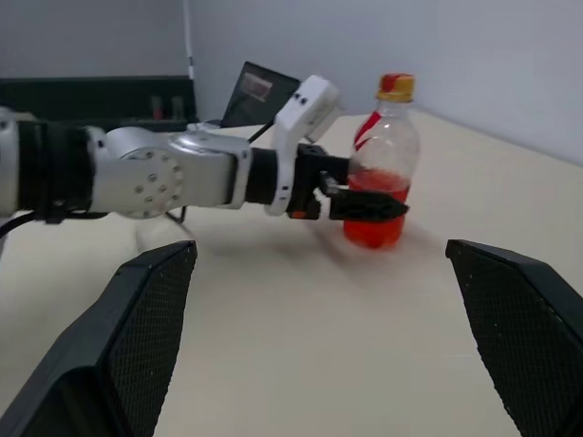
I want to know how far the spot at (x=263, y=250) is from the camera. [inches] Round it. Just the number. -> 14
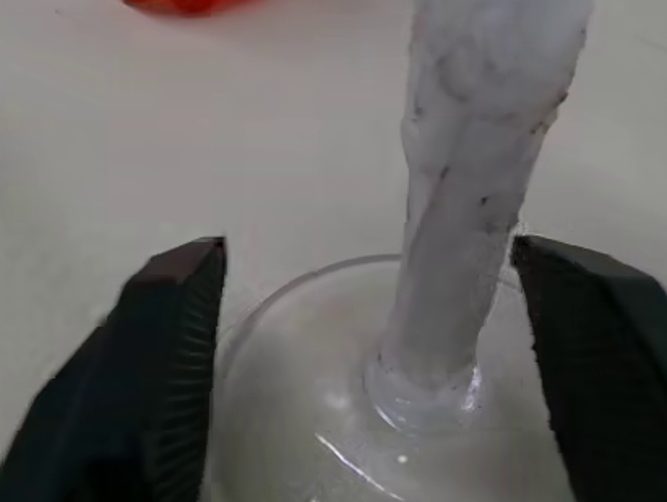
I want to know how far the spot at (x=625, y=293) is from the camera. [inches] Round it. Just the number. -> 3
